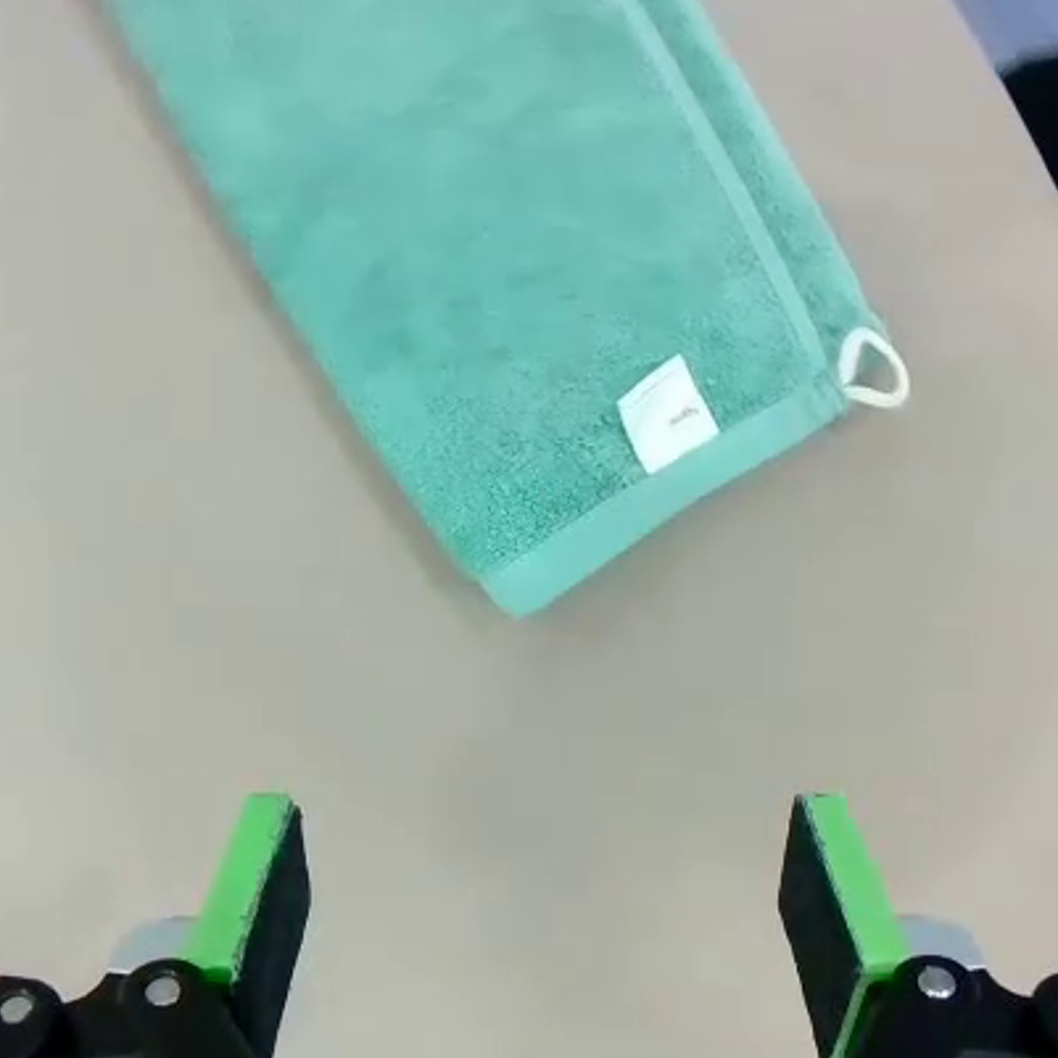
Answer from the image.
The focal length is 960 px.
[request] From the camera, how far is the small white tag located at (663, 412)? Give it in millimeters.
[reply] 336 millimeters from the camera.
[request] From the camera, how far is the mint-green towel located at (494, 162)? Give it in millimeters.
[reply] 306 millimeters from the camera.
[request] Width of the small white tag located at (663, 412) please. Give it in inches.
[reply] That'd be about 1.2 inches.
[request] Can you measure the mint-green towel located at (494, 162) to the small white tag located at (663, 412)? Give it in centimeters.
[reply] roughly 10.7 centimeters
